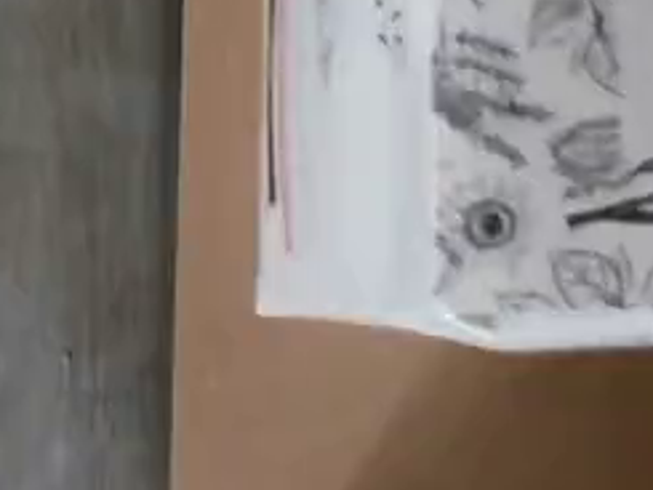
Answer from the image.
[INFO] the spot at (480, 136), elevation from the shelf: 183 mm
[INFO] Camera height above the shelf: 391 mm
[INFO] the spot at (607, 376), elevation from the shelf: 0 mm
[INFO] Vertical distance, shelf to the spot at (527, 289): 184 mm
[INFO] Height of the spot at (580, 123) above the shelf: 185 mm
